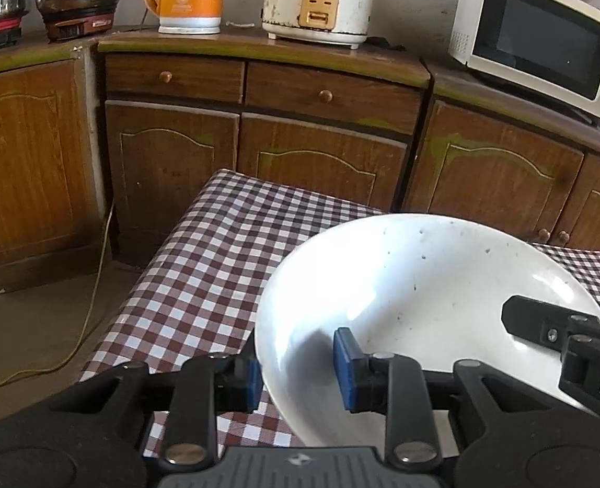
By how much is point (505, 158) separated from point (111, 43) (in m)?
0.932

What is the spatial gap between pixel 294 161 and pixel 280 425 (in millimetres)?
614

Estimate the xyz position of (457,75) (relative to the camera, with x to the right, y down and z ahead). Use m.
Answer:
(0.359, -0.387, 0.779)

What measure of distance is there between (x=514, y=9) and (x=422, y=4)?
44.4 centimetres

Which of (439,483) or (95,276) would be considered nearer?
(439,483)

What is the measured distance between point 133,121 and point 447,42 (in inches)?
37.01

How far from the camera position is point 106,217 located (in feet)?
3.447

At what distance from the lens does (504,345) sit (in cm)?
16.2

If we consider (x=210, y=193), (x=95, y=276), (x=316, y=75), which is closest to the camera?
(x=210, y=193)

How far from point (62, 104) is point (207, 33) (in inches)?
15.77

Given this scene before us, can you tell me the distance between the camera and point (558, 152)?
2.254ft

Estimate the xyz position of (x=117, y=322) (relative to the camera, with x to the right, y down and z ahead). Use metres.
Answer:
(-0.217, 0.093, 0.419)

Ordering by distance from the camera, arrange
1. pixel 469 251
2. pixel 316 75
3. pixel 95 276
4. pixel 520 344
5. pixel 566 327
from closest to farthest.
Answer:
pixel 566 327 → pixel 520 344 → pixel 469 251 → pixel 316 75 → pixel 95 276

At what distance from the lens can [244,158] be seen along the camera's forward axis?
0.872 metres

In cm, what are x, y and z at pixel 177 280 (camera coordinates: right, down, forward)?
(-16.0, 4.7, 49.0)

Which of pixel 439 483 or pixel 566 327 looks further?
pixel 566 327

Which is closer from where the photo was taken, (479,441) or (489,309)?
(479,441)

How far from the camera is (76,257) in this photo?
103.1cm

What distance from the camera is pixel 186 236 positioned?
0.565 metres

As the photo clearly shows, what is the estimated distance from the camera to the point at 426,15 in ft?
3.278

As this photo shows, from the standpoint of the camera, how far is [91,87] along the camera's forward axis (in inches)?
32.23

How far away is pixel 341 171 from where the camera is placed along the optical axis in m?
0.847

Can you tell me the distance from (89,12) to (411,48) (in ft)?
3.175
